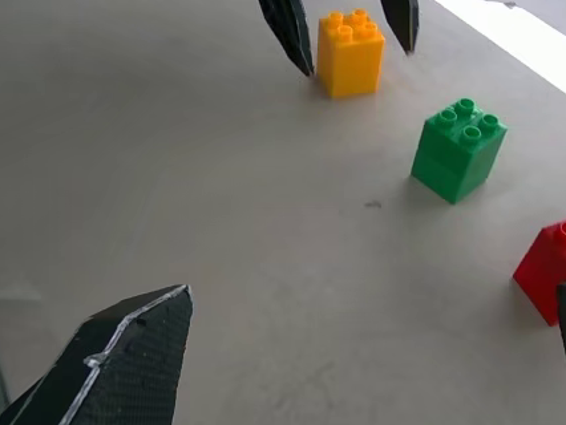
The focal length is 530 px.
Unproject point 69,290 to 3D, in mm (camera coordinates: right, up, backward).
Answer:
(-90, -33, -228)

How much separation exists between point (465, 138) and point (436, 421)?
0.424 ft

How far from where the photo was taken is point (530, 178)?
275mm

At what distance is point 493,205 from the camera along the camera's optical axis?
262mm

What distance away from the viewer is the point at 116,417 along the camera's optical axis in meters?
0.069

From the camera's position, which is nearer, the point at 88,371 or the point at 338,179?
the point at 88,371

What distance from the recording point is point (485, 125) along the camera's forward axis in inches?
9.64

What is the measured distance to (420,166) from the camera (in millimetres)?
269

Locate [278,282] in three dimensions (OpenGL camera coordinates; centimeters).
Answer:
(-0.2, -3.1, -23.1)

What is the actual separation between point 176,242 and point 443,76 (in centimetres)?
20.6

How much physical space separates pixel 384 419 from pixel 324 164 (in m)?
0.140

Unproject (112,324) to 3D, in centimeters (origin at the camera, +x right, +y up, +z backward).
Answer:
(-2.5, -1.6, -7.7)

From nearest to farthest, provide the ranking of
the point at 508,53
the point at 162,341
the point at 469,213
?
the point at 162,341 → the point at 469,213 → the point at 508,53

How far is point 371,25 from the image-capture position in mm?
305

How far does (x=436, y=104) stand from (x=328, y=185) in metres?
0.099

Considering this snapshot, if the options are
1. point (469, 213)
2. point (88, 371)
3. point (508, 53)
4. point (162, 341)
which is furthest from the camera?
point (508, 53)

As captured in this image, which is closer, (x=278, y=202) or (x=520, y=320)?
(x=520, y=320)

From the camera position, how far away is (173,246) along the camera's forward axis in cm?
24.4

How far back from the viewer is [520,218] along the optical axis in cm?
25.6

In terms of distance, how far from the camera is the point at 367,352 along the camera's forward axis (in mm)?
208

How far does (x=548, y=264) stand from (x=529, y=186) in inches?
2.89

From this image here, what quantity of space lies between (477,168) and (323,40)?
0.402 feet
